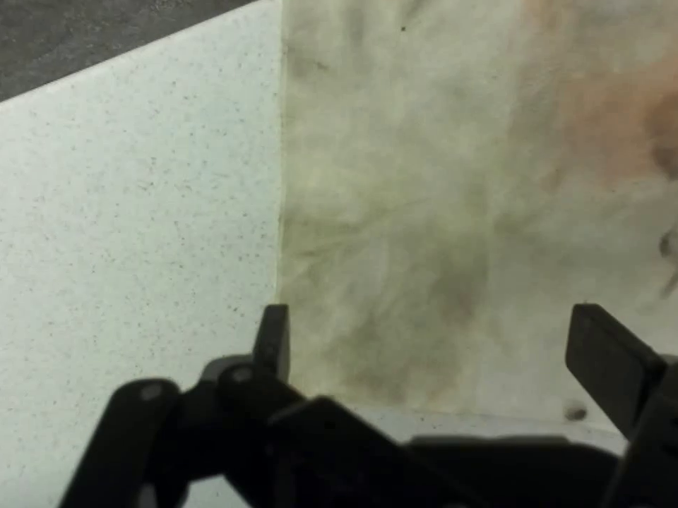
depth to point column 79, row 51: 1097 mm
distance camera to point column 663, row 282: 317 mm
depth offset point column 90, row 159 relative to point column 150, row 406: 196 mm
